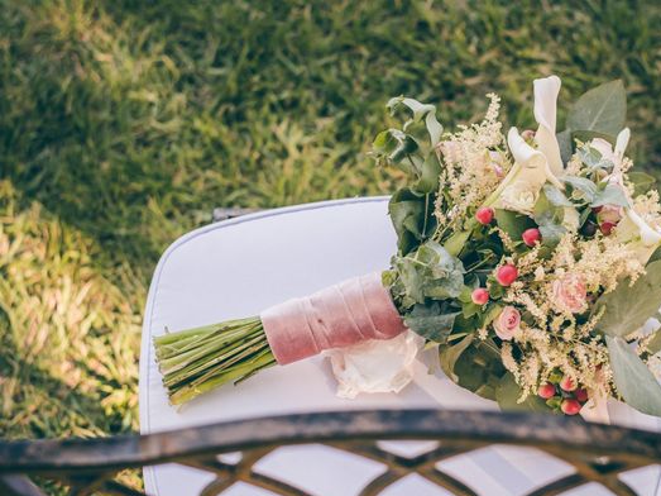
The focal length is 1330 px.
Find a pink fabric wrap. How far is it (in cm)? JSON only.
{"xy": [331, 319], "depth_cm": 105.7}
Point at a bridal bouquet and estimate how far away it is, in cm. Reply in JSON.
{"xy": [492, 266], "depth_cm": 101.3}
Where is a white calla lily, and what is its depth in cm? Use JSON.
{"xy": [646, 249], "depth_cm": 97.3}
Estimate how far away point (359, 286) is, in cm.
105.4
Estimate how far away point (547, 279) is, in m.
0.97
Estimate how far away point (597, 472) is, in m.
0.77
